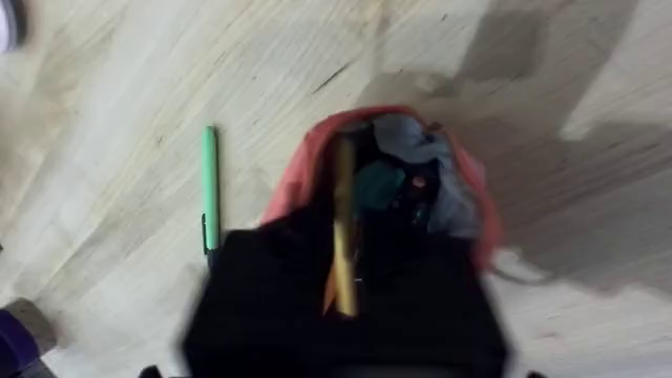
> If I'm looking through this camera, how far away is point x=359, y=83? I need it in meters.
0.227
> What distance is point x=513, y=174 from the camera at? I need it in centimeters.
21.2
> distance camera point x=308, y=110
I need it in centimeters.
25.0
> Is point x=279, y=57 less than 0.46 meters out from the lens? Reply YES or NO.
YES
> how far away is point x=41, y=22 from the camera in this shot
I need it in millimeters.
325
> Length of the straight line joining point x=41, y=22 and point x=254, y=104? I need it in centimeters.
21.8
